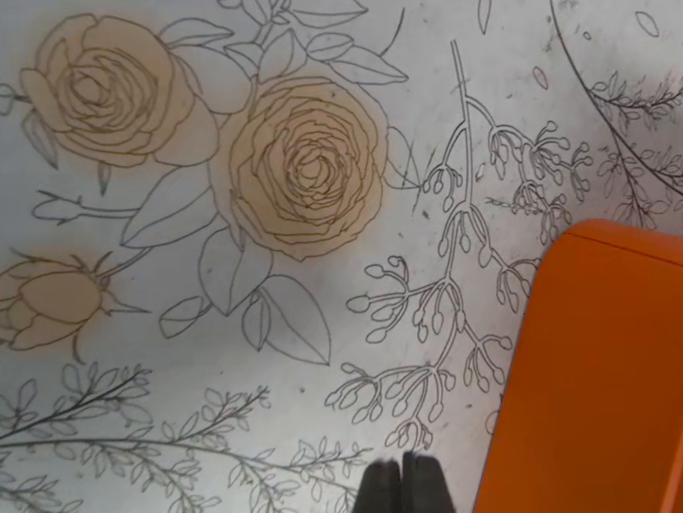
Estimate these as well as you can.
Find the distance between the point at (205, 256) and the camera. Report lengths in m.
0.112 meters
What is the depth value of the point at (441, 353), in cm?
13.8 centimeters
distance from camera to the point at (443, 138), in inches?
4.9 inches
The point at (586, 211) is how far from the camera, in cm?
14.5 centimeters
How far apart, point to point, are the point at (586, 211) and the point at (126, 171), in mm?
124 millimeters
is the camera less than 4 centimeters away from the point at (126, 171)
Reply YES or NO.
NO
